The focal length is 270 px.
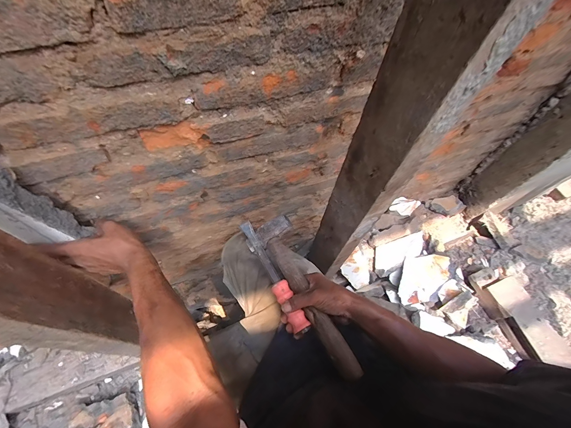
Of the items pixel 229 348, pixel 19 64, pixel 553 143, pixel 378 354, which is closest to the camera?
pixel 19 64

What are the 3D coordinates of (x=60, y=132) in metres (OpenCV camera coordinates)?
(-0.269, -0.097, 0.328)

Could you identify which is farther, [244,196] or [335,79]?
[244,196]

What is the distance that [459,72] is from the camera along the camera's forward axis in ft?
0.727

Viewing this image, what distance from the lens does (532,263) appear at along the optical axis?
1044mm

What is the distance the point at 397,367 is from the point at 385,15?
1.683ft

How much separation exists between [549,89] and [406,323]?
0.735 m

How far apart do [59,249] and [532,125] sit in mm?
1137

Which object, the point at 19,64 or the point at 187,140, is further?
the point at 187,140

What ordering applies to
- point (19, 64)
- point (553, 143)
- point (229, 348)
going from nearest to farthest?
point (19, 64), point (229, 348), point (553, 143)

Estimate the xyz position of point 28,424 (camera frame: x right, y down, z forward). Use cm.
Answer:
(-66.1, 54.0, 70.4)

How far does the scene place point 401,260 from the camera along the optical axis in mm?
862

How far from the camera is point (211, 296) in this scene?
0.785 metres

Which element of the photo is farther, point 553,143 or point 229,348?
point 553,143

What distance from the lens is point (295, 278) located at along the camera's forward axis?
50.6cm

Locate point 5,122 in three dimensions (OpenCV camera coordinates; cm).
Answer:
(-30.5, -9.9, 29.8)

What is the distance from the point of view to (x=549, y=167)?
768 millimetres

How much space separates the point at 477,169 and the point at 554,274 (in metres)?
0.521

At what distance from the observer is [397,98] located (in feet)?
0.966

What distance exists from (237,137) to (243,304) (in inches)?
13.89

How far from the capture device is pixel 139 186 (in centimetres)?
46.4

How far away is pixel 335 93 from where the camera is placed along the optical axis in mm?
430

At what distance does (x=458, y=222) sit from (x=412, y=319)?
490 mm
